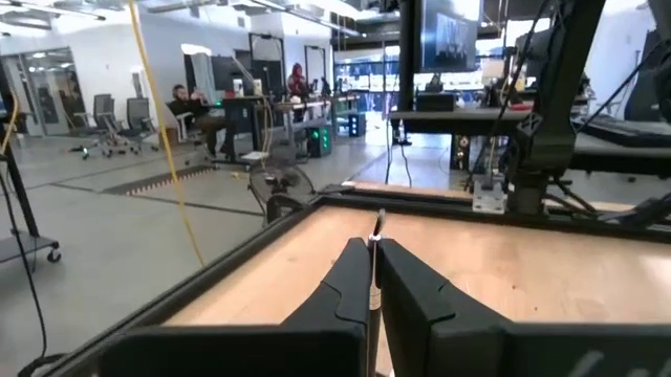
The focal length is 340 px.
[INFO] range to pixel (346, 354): 3.5 cm.
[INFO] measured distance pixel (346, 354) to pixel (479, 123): 100.2 cm.
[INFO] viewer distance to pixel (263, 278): 43.9 cm.
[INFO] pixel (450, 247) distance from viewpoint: 49.7 cm.
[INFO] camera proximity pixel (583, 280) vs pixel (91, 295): Pixel (583, 280).
